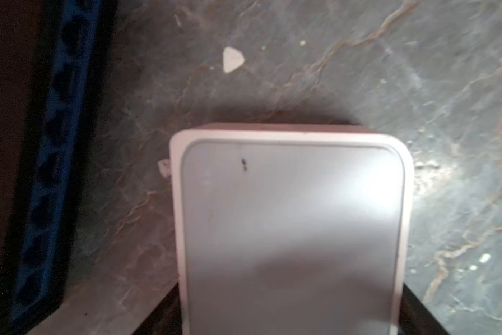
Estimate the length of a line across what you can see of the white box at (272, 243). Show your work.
Real span ≈ 6.8 cm
Edges: (176, 243), (407, 243)
Span in pixels = 407 - 176 = 231 px
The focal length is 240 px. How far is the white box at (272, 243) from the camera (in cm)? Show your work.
Distance from the camera = focal length × real span / span in pixels = 240 × 6.8 / 231 = 7.1 cm
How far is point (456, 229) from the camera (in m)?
0.101
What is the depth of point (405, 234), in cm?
7.0
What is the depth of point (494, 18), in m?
0.091
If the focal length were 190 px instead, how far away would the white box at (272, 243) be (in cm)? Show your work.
Distance from the camera = focal length × real span / span in pixels = 190 × 6.8 / 231 = 5.6 cm
